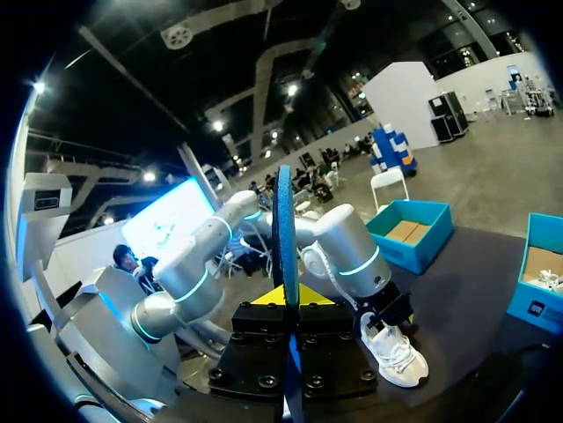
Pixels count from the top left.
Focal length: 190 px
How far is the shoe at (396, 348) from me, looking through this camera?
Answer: The shoe at (396, 348) sits about 1.1 ft away.
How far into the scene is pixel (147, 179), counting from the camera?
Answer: It's roughly 15.4 ft from the lens.
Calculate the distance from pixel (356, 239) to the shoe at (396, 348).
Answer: roughly 1.1 ft
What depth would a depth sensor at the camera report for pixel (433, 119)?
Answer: Roughly 12.7 ft from the viewpoint.
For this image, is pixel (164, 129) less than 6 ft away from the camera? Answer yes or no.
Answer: no
